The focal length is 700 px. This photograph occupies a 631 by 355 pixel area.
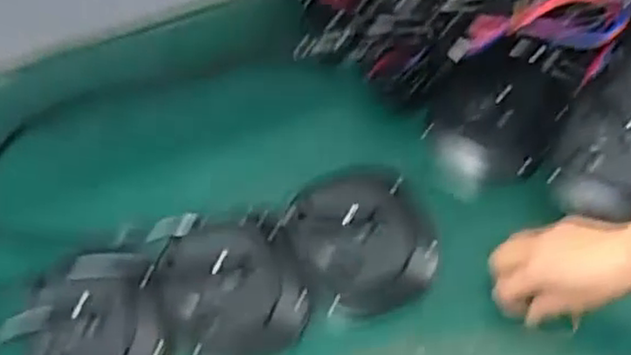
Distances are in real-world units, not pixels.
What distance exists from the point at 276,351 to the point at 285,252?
0.284 ft

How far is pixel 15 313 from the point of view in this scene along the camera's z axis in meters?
0.605

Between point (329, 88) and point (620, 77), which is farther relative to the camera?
point (329, 88)

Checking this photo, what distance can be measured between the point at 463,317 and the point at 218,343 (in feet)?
0.690

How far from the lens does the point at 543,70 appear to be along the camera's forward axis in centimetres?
64.7

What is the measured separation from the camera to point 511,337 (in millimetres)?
572

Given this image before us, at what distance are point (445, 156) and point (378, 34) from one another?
0.434ft

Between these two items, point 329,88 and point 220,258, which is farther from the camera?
point 329,88

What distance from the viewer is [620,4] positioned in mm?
569

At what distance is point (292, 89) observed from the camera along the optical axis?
70.3 cm

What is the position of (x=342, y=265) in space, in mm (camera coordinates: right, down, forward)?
(24, 77, 603)

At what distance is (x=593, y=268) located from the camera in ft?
1.675

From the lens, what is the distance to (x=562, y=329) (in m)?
0.564

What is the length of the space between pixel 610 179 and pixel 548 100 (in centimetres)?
10.5

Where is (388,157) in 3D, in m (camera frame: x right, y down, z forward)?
(0.071, -0.018, 0.669)

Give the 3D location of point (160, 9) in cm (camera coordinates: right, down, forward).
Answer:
(-17.5, -19.0, 83.3)

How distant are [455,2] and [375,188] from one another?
0.589ft

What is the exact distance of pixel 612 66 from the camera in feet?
2.016

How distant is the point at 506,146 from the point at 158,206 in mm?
337

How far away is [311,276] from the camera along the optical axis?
600mm
